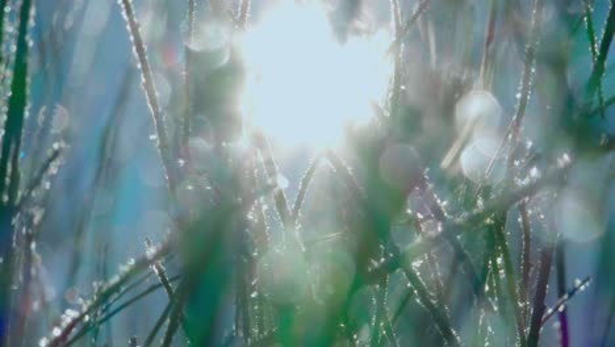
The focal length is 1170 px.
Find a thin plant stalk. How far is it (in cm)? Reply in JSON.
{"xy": [524, 260], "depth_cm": 27.5}
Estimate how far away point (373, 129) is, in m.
0.26
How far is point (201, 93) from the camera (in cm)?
27.6
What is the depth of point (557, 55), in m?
0.30
